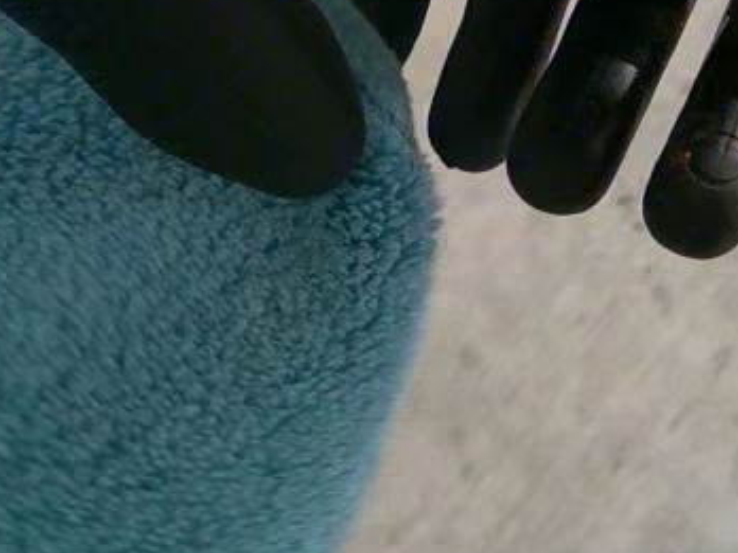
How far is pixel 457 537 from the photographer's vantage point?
1.819 feet

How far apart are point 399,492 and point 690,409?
0.223 metres

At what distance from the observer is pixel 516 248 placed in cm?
59.2

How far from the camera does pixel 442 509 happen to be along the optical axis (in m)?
0.555

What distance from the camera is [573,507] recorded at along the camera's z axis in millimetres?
576

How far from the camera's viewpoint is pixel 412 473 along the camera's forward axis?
555mm

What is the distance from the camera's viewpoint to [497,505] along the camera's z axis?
0.563 metres

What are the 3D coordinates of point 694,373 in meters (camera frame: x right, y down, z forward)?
(0.241, 0.072, 0.603)

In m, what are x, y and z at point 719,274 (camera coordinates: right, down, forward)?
(0.269, -0.001, 0.621)

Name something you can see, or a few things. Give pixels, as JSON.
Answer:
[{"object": "towel", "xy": [24, 433]}]

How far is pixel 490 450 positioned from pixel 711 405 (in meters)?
0.175

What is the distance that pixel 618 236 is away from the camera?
60.9 cm

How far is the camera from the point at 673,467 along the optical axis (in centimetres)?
58.9
